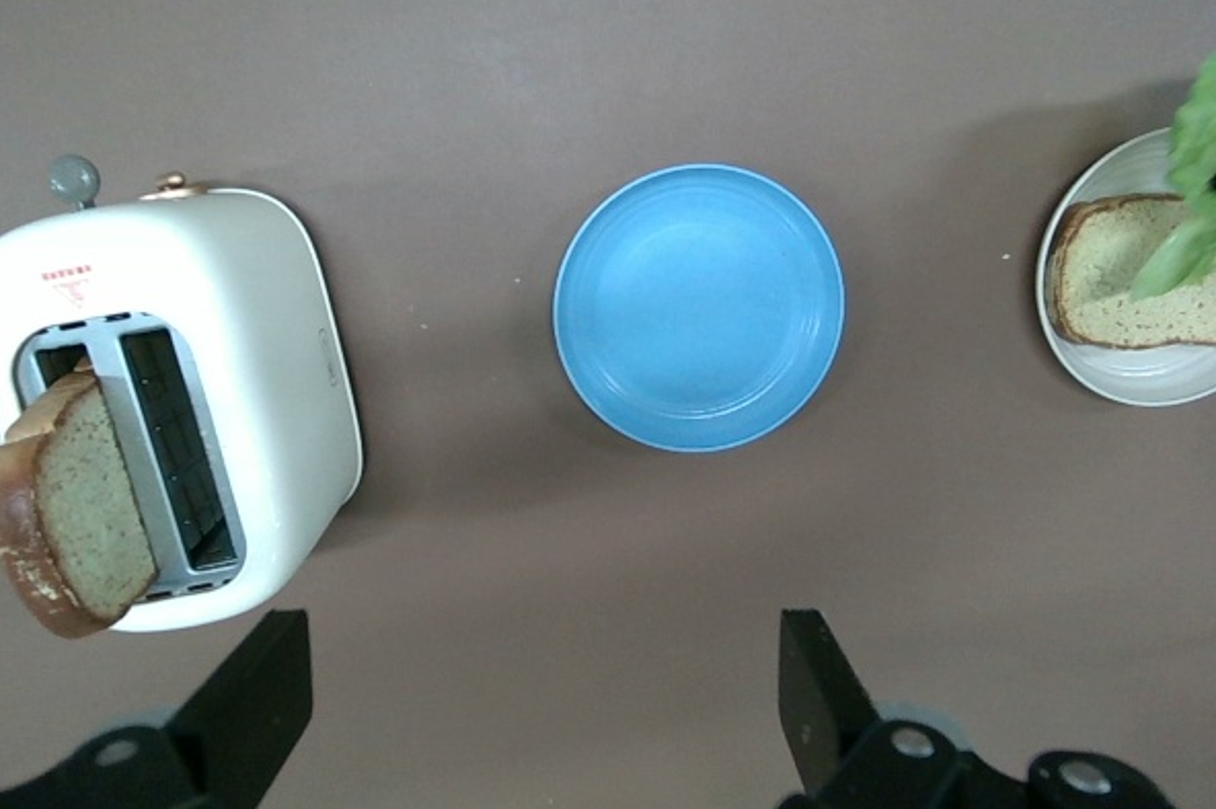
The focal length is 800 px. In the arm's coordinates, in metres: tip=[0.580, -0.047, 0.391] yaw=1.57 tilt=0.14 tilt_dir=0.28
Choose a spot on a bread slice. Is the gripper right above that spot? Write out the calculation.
Bread slice: pixel (64, 520)
Where the gripper would land: (560, 292)
Gap right in the picture ~ -0.216 m
Gap up in the picture ~ -0.059 m
Picture right, in the arm's axes = (cos(yaw), sin(yaw)) = (cos(1.57), sin(1.57)) = (0.001, 1.000)
Picture up, in the arm's axes = (-sin(yaw), cos(yaw)) = (-1.000, 0.001)
Move = gap right * picture right + gap up * picture up = -0.216 * (0.001, 1.000) + (-0.059) * (-1.000, 0.001) = (0.059, -0.216) m
Target = tip + move = (0.580, -0.047) + (0.059, -0.216) = (0.639, -0.263) m
Length of the move = sqrt(0.059**2 + (-0.216)**2) = 0.224 m
Lined up (within 0.02 m)? 0.224 >= 0.02, so no
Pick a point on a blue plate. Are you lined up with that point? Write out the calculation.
Blue plate: pixel (699, 286)
Where the gripper would land: (560, 292)
Gap right in the picture ~ 0.097 m
Gap up in the picture ~ -0.002 m
Picture right, in the arm's axes = (cos(yaw), sin(yaw)) = (cos(1.57), sin(1.57)) = (0.001, 1.000)
Picture up, in the arm's axes = (-sin(yaw), cos(yaw)) = (-1.000, 0.001)
Move = gap right * picture right + gap up * picture up = 0.097 * (0.001, 1.000) + (-0.002) * (-1.000, 0.001) = (0.002, 0.097) m
Target = tip + move = (0.580, -0.047) + (0.002, 0.097) = (0.582, 0.050) m
Length of the move = sqrt(0.002**2 + 0.097**2) = 0.097 m
Lined up (within 0.02 m)? 0.097 >= 0.02, so no
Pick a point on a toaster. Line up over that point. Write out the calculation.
Toaster: pixel (187, 290)
Where the gripper would land: (560, 292)
Gap right in the picture ~ -0.179 m
Gap up in the picture ~ 0.031 m
Picture right, in the arm's axes = (cos(yaw), sin(yaw)) = (cos(1.57), sin(1.57)) = (0.001, 1.000)
Picture up, in the arm's axes = (-sin(yaw), cos(yaw)) = (-1.000, 0.001)
Move = gap right * picture right + gap up * picture up = -0.179 * (0.001, 1.000) + 0.031 * (-1.000, 0.001) = (-0.031, -0.179) m
Target = tip + move = (0.580, -0.047) + (-0.031, -0.179) = (0.549, -0.226) m
Length of the move = sqrt((-0.031)**2 + (-0.179)**2) = 0.182 m
Lined up already (within 0.02 m)? 0.182 >= 0.02, so no
